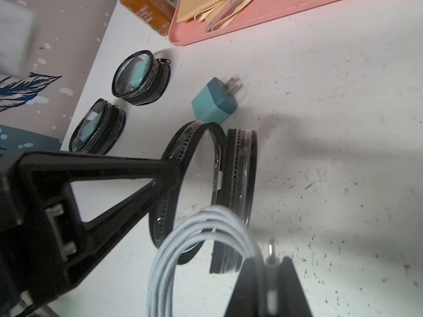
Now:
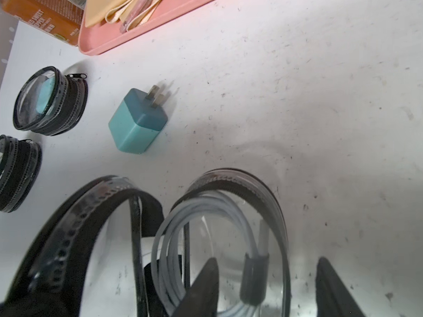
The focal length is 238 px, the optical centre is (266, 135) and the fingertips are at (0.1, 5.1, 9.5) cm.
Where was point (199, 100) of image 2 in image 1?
[266, 95]
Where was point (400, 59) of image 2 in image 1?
out of view
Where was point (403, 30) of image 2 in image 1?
out of view
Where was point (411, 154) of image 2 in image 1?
out of view
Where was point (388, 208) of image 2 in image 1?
[416, 201]
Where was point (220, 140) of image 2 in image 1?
[280, 128]
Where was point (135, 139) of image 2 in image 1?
[212, 117]
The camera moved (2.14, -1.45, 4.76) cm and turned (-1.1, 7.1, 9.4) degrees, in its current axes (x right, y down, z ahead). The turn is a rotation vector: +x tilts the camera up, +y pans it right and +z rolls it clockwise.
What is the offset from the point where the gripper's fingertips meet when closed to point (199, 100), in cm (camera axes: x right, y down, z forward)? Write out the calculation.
In image 1: (266, 95)
Lens distortion: small
With the camera's turn undone = (266, 95) rotated by (1.1, -7.1, -9.4) degrees = (229, 93)
Shift in x = 229 - 199 = 30 px
Pixels from centre = 229 - 266 = -37 px
Depth = (focal length · move right - pixels from centre · move ahead) / shift = (238 · 2.14 - (-37) · 4.76) / 30 = (509.32 - (-176.12)) / 30 = 685.44 / 30 = 22.8 cm
Right of the camera ≈ -6.4 cm
Down from the camera ≈ -3.1 cm
From the fingertips = (right, down, depth) - fingertips = (-6.4, -3.1, 22.8) - (0.1, 5.1, 9.5) = (-6.5, -8.2, 13.3) cm
If I closed now, would that point be between the fingertips? no
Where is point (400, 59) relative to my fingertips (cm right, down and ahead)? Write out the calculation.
In image 1: out of view, so can't triangulate
Estimated depth ≈ 14.8 cm
Right of the camera ≈ 8.4 cm
Down from the camera ≈ -4.4 cm
From the fingertips = (right, down, depth) - fingertips = (8.4, -4.4, 14.8) - (0.1, 5.1, 9.5) = (8.3, -9.5, 5.3) cm
If I closed now, would that point be between the fingertips? no
